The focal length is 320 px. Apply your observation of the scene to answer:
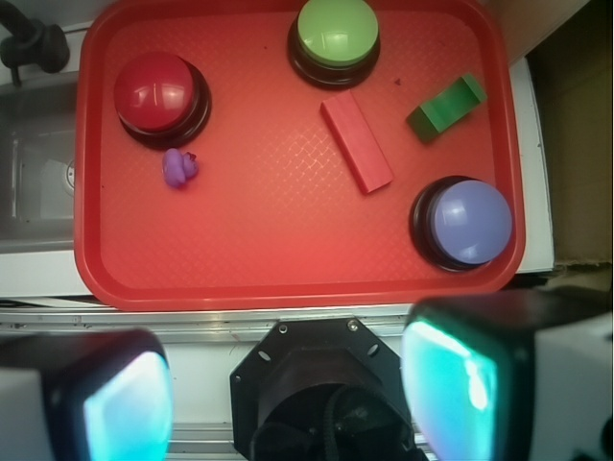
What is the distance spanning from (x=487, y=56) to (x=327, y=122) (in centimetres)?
18.1

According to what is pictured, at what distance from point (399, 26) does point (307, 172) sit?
17.9cm

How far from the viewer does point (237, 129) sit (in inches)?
11.75

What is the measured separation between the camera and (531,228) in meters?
0.30

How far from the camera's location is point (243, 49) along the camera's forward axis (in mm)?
302

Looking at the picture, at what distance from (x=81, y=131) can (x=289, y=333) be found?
0.27m

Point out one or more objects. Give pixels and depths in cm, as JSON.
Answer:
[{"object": "small dark-green stepped block", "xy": [447, 108], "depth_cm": 28.0}, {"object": "red tray", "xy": [269, 230], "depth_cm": 29.5}, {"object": "pale green dome button", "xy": [336, 30], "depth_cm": 27.1}, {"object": "long red block", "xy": [356, 141], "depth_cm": 28.6}, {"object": "red button", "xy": [154, 87], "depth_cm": 26.5}, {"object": "blue-purple button", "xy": [471, 220], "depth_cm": 26.1}]

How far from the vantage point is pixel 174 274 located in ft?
0.96

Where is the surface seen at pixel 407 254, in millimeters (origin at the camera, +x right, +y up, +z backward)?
(109, -18, -296)

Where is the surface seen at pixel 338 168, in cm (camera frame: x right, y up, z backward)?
(4.4, 6.3, -29.8)

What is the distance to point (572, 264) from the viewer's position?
11.29 inches

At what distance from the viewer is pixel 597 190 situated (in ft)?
0.85

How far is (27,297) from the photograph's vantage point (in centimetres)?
29.1

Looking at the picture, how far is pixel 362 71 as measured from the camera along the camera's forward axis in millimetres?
290

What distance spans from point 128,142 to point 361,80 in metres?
0.23
